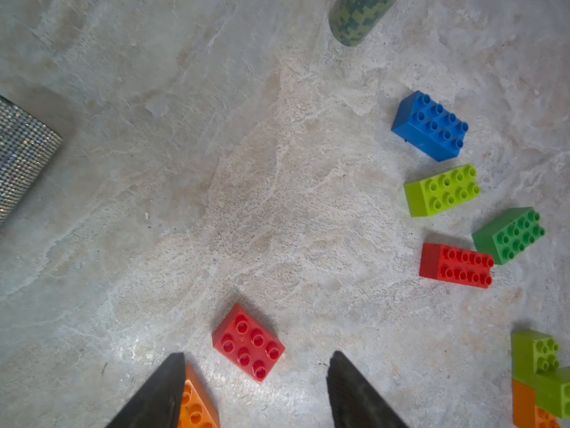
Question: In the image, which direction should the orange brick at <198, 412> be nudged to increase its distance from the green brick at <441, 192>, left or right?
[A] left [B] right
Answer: A

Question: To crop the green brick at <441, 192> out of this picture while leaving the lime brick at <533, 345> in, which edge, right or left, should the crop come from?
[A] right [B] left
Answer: B

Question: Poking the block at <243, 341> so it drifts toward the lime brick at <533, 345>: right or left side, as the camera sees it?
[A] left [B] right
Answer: A

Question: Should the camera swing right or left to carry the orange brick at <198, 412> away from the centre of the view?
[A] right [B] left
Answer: A

